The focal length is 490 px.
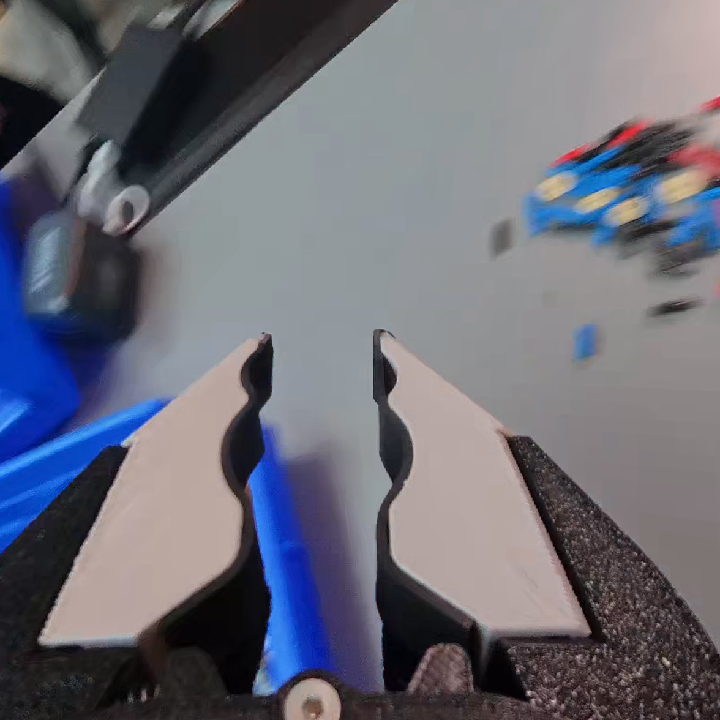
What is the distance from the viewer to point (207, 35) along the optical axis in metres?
0.413

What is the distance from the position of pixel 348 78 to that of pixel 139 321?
0.731 ft

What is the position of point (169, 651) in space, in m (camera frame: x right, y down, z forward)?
(-0.024, 0.037, 0.059)

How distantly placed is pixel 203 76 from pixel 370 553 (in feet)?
1.249

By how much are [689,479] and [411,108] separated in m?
0.261

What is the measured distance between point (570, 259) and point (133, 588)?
0.849 ft

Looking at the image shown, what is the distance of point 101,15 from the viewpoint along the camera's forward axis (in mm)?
1717

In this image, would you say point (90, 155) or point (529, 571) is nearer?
point (529, 571)

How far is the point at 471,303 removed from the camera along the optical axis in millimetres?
277

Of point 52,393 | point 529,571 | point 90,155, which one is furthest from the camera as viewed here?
point 90,155

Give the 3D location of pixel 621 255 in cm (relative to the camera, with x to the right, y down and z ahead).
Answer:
(13.0, -5.1, 25.8)

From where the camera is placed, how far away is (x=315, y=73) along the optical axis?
0.361 meters

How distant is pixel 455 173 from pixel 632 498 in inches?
7.89

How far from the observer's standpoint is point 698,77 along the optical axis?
271 millimetres

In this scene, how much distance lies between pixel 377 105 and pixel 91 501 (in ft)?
1.063

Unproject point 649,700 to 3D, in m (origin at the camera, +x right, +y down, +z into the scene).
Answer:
(0.033, 0.039, 0.055)

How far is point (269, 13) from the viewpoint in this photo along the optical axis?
1.290 feet

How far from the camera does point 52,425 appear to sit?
1.123 ft

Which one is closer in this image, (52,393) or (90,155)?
(52,393)

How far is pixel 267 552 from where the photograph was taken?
8.55 inches

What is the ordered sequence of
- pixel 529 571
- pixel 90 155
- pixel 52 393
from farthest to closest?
pixel 90 155
pixel 52 393
pixel 529 571

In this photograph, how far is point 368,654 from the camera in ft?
0.789
